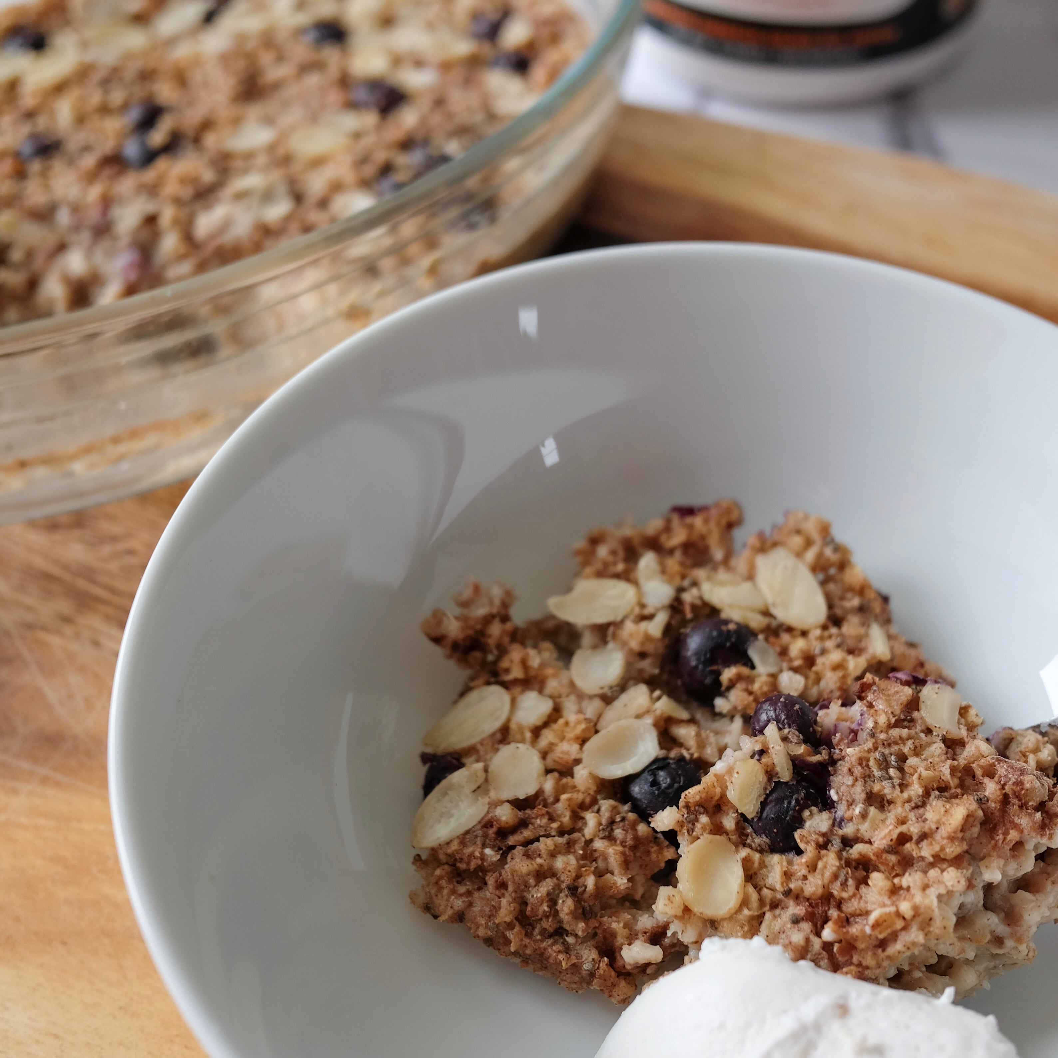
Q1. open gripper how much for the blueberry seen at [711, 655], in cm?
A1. 1.3 cm.

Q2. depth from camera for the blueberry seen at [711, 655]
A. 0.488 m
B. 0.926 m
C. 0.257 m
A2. C

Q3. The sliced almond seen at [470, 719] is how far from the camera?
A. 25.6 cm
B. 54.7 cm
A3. A

